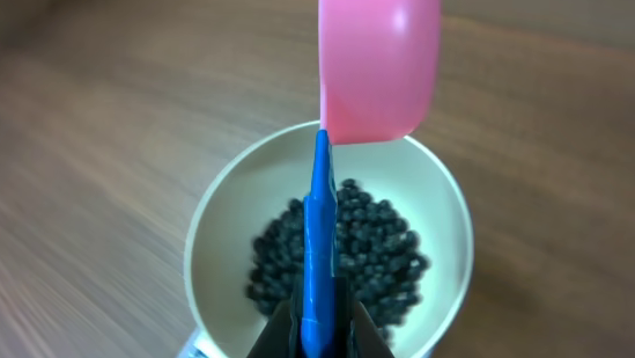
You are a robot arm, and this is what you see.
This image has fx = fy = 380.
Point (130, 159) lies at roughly 43.9 centimeters from the camera.
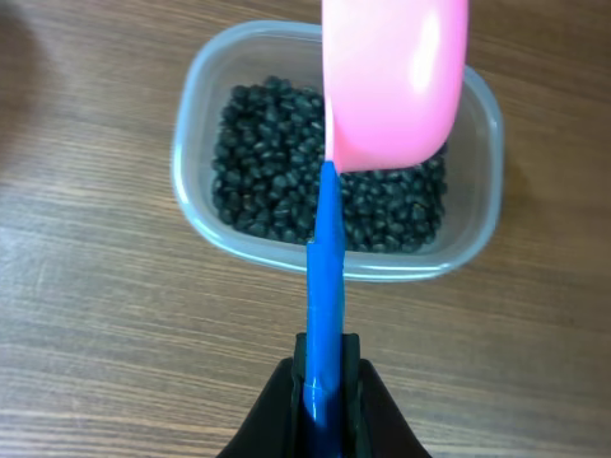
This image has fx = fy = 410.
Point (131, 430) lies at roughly 24.2 centimeters from the camera.
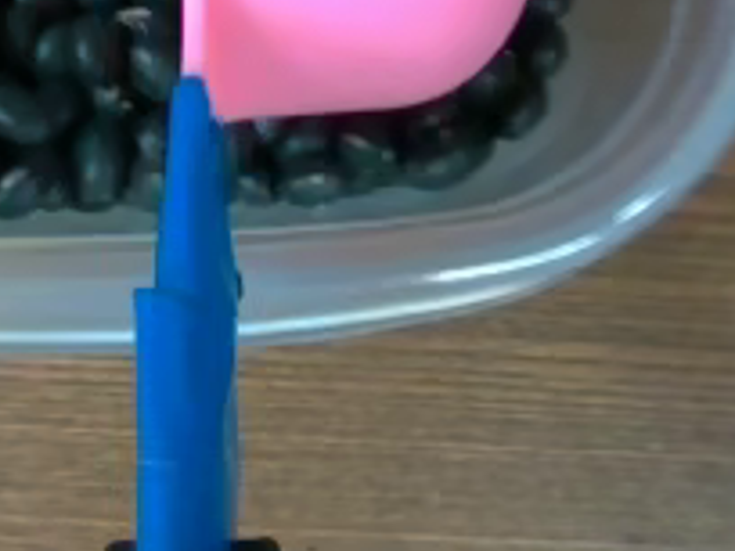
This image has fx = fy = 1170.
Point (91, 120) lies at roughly 16.1 centimeters from the camera.
